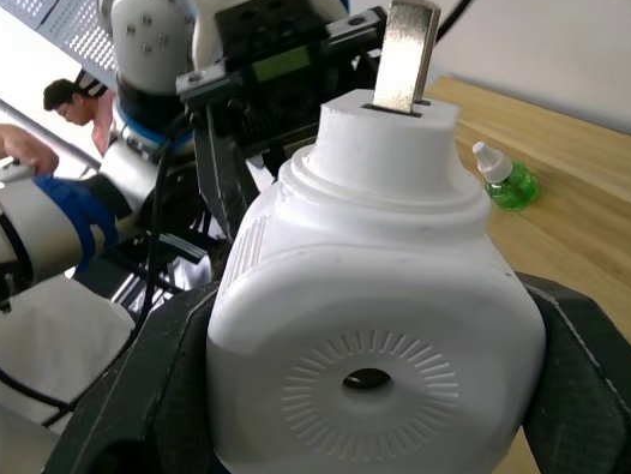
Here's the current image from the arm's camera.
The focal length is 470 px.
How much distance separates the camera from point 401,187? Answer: ~7.1 cm
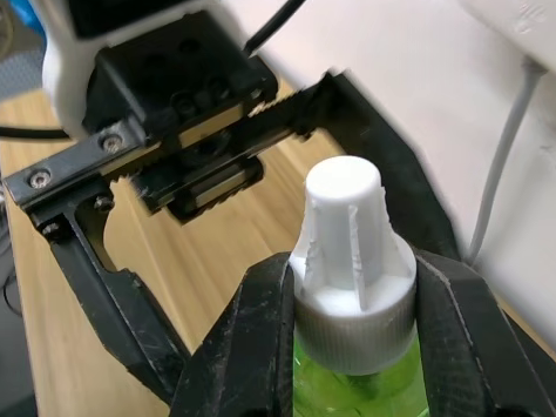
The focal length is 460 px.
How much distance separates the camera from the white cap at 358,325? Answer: ~8.3 cm
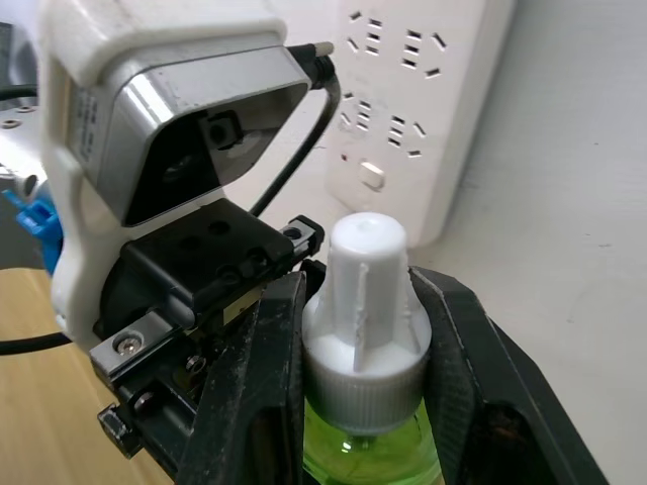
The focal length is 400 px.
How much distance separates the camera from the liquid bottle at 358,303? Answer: ~6.9 cm
